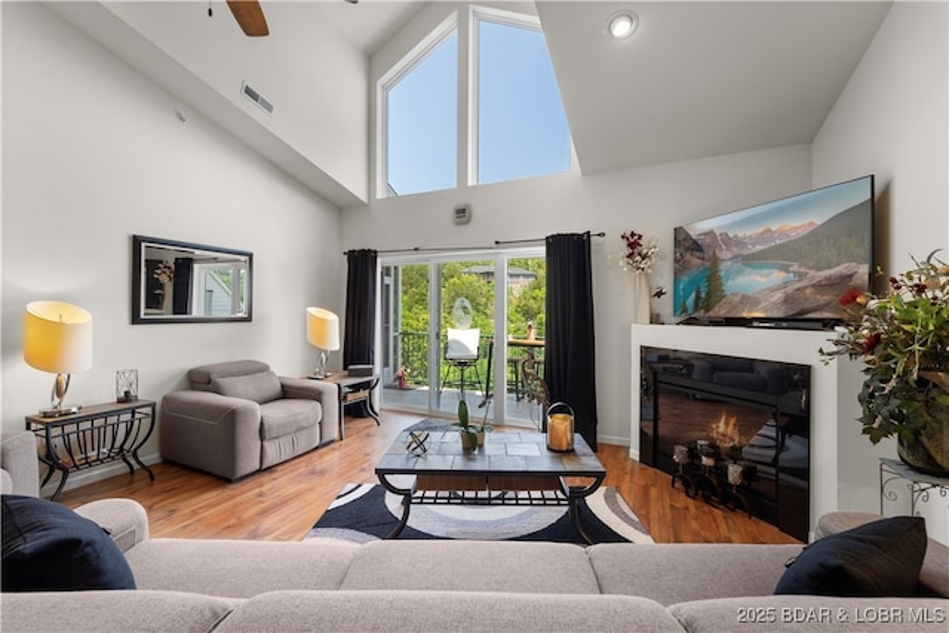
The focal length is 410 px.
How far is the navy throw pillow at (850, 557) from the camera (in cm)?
86.8
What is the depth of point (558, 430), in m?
2.268
